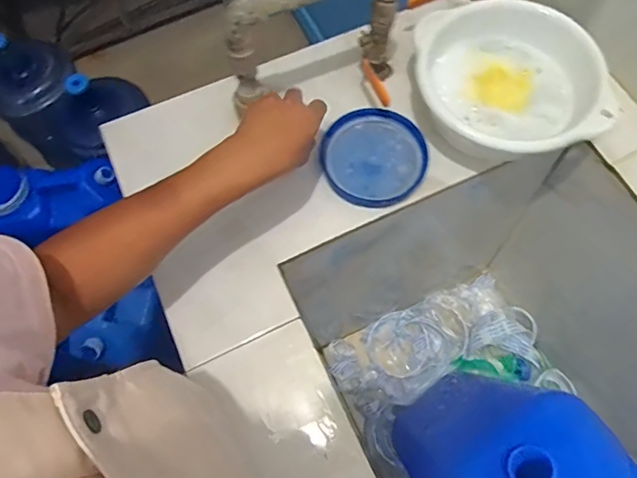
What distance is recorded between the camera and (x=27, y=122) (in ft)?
4.209

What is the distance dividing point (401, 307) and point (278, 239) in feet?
1.436

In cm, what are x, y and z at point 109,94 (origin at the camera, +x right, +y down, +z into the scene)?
(-57.3, -39.7, 130.9)

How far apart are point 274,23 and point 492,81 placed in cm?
91.1

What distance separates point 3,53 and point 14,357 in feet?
3.970

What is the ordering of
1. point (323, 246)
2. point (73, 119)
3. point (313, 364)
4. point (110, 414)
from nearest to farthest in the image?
point (110, 414)
point (313, 364)
point (323, 246)
point (73, 119)

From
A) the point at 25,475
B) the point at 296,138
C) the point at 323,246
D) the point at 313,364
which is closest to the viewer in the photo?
the point at 25,475

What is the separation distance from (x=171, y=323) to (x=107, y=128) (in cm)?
27.6

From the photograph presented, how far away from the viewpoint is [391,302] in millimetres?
895

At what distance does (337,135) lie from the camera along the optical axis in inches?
22.67

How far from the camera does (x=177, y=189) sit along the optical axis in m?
0.407

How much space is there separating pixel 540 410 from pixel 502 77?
15.02 inches

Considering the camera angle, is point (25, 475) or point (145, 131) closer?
point (25, 475)

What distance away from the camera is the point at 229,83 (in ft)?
2.032

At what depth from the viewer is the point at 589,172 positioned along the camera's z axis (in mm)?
611

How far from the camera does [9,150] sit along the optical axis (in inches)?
50.28

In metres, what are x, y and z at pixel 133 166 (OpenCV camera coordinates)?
(-0.254, -0.100, 0.653)

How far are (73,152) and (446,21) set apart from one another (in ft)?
3.883

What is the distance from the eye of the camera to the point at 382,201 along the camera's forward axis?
0.544 m

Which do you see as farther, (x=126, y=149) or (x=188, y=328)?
(x=126, y=149)

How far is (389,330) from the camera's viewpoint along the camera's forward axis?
2.911ft

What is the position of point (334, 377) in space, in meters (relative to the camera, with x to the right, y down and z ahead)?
(0.029, 0.253, 0.868)

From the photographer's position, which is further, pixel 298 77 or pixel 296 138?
pixel 298 77
